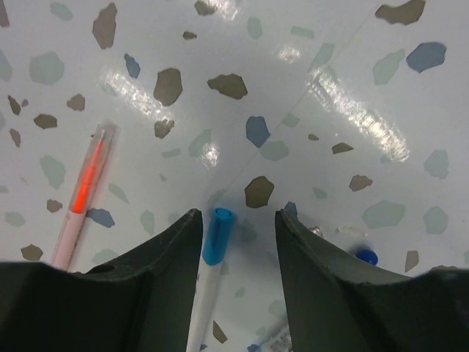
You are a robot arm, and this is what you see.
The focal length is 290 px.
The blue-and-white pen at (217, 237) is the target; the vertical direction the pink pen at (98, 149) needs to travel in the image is down.
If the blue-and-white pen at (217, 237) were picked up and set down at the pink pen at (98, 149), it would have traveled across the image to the left.
